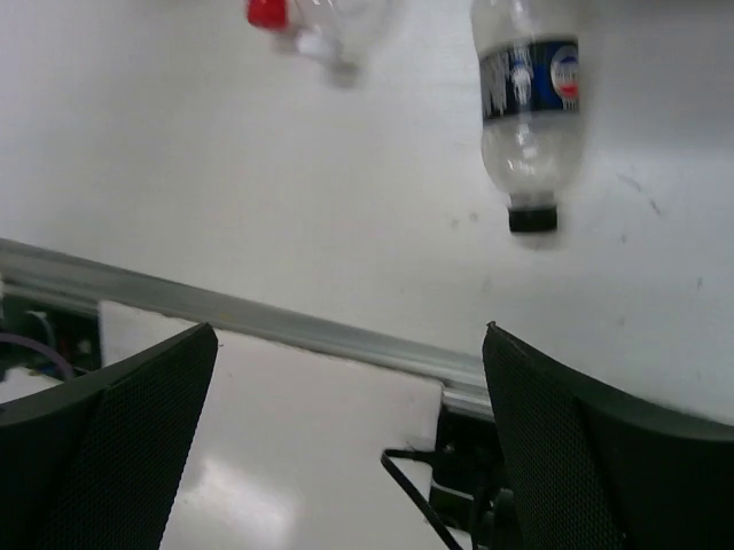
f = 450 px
Prompt: Does the bottle seen at (525, 39) lie left or right of the jaws?
1. right 2. left
Response: 1

Prompt: How much reach is still needed along the approach axis to get level with the bottle seen at (525, 39)?
1. 7.3 in 2. 3.5 in 3. 0.8 in 4. 1.7 in
Response: 1

